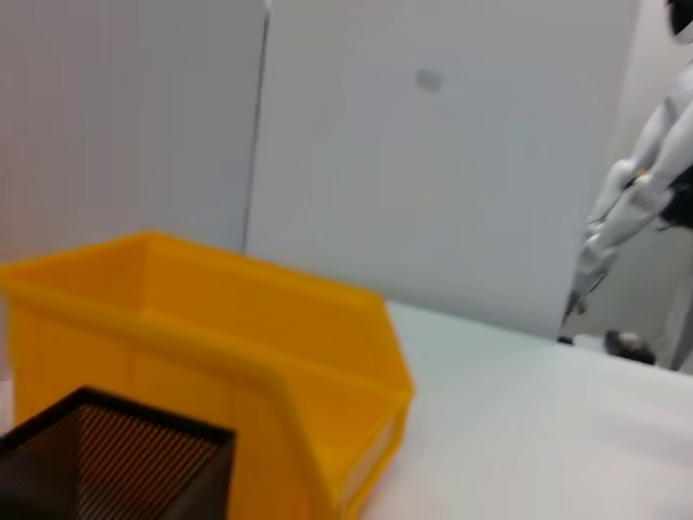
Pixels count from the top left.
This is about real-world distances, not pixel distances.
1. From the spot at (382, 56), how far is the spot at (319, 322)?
About 43 centimetres.
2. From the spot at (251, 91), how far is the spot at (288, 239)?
About 19 centimetres.
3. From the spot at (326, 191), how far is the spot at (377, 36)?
About 19 centimetres.
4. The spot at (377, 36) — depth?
It's roughly 76 centimetres from the lens.
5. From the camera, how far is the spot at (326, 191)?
The camera is 81 centimetres from the spot at (326, 191).
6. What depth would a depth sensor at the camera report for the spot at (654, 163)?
That's 194 centimetres.
